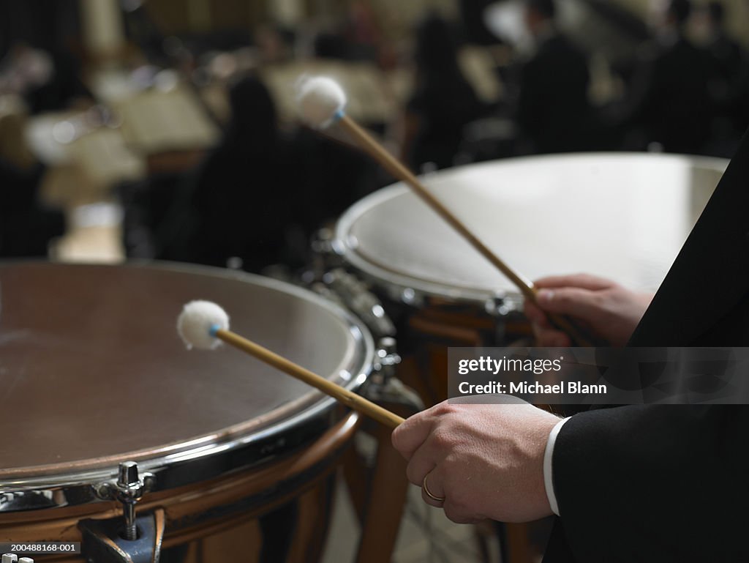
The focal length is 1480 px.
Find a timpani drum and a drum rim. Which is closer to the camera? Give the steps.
Timpani drum: at (523, 235), depth ≈ 249.1 cm
Drum rim: at (445, 290), depth ≈ 219.1 cm
Compare the depths: 219.1 < 249.1
Closer to the camera: drum rim
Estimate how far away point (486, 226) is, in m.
2.536
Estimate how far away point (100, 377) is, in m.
1.951
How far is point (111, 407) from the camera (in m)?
1.858
